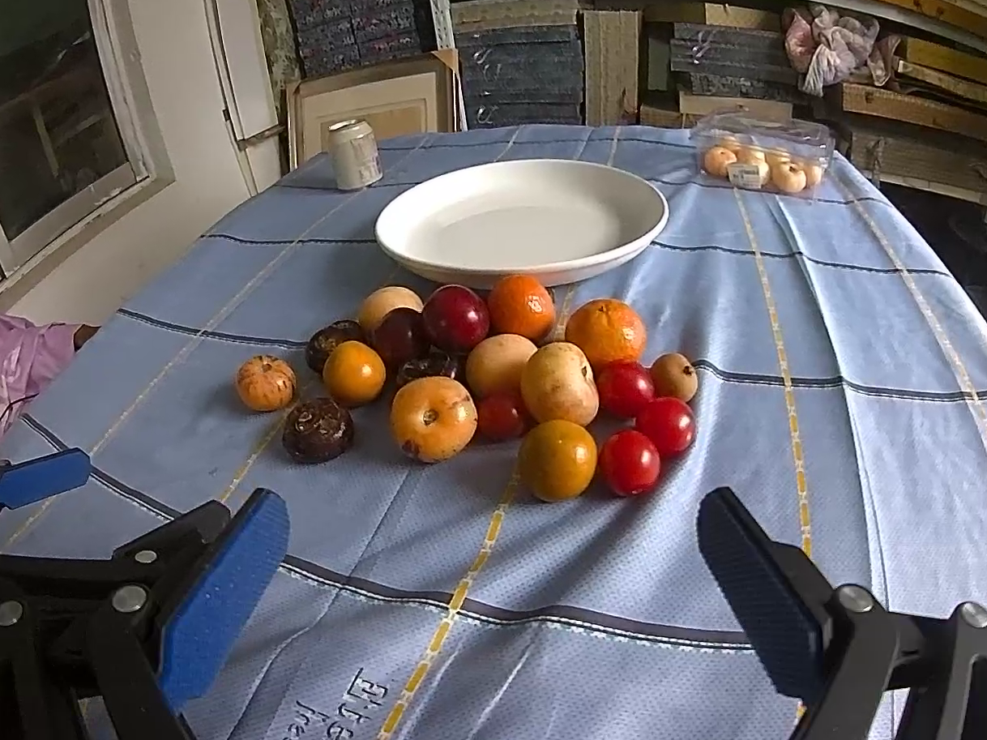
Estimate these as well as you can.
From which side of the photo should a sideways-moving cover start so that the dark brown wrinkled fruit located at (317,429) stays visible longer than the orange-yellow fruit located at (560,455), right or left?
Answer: right
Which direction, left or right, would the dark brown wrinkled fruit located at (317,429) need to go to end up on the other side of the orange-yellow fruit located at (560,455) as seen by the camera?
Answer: right
